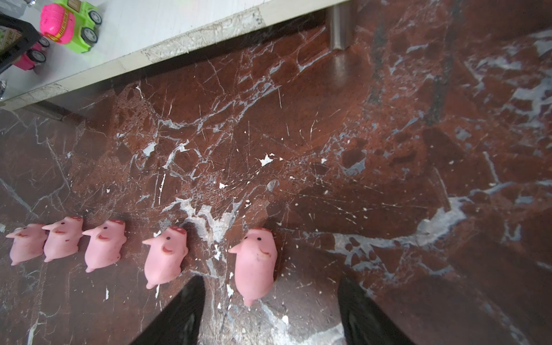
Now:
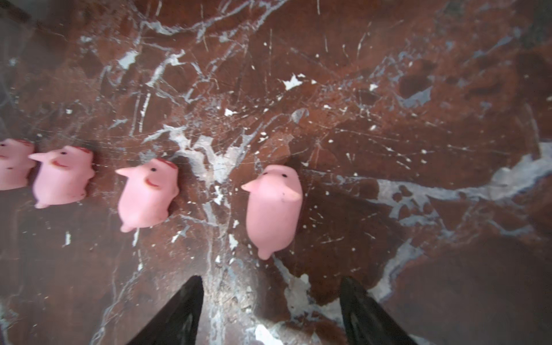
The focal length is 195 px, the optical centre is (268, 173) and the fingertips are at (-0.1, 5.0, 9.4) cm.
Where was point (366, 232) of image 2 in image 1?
[328, 277]
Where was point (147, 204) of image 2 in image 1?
[164, 266]
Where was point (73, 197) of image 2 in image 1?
[111, 261]
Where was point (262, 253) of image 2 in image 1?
[246, 302]
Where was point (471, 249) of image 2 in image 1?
[409, 287]
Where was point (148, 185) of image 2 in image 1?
[164, 251]
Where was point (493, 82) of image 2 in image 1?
[409, 152]
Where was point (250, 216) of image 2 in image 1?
[237, 272]
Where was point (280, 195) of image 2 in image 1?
[255, 256]
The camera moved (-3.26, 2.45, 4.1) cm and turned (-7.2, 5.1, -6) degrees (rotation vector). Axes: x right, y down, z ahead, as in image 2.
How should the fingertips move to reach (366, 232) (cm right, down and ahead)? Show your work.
Same point in image 1: (328, 277)
Lens distortion: small
Without the rotation = (328, 277) rotated by (7.2, -5.1, 6) degrees = (298, 250)
Parallax in x = 298 - 366 = -68 px
Pixels from centre = 298 - 268 = 30 px
Depth = (focal length · move right - pixels from centre · move ahead) / parallax = (195 · (-3.26) - 30 · 4.1) / (-68) = (-635.7 - 123) / (-68) = -758.7 / (-68) = 11.2 cm
Right of the camera ≈ 5.6 cm
Down from the camera ≈ 3.2 cm
From the fingertips = (right, down, depth) - fingertips = (5.6, 3.2, 11.2) - (-0.1, 5.0, 9.4) = (5.7, -1.8, 1.8) cm
If I closed now, would that point be between the fingertips? no
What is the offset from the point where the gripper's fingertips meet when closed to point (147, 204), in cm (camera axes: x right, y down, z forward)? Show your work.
Same point in image 1: (164, 266)
Lens distortion: small, but non-square pixels can throw off triangulation
Depth by eye ≈ 12.6 cm
Right of the camera = (x - centre x) · depth / focal length = (147 - 268) · 12.6 / 195 = -7.8 cm
Down from the camera = (y - centre y) · depth / focal length = (204 - 173) · 12.6 / 195 = 2.0 cm
From the fingertips = (right, down, depth) - fingertips = (-7.8, 2.0, 12.6) - (-0.1, 5.0, 9.4) = (-7.7, -3.0, 3.2) cm
If I closed now, would that point be between the fingertips? no
